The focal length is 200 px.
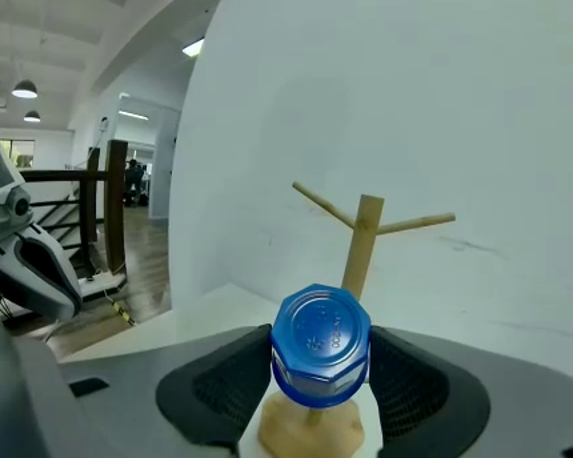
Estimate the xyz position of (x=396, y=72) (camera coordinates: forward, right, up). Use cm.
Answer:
(34.5, 23.3, 36.2)

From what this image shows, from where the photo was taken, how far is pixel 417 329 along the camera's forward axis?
0.375 m

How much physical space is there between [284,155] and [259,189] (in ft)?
0.392

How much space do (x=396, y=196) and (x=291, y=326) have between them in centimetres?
39.1

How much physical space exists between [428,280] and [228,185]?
1.980 ft

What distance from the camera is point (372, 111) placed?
1.267ft

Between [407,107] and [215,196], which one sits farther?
[215,196]

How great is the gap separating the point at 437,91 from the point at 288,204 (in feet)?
1.458

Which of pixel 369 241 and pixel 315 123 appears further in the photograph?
pixel 315 123

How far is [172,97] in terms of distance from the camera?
3451 mm

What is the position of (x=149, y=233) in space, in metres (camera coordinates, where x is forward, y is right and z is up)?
(3.251, -2.367, -0.070)

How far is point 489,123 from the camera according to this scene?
0.258 meters

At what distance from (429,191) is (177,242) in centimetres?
88.4

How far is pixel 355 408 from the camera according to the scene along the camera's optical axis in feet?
0.824

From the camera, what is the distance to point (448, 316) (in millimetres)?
337

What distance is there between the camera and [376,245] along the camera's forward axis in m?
0.415

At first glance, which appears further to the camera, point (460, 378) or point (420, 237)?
point (420, 237)

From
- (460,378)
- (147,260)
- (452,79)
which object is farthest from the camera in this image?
(147,260)

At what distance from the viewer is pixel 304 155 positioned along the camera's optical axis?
0.483m

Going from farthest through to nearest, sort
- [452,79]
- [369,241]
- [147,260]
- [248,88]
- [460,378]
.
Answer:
[147,260]
[248,88]
[452,79]
[369,241]
[460,378]

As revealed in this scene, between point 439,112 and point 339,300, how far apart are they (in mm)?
461

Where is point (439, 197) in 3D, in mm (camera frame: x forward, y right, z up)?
(336, 309, 67)

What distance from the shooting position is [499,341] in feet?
0.880
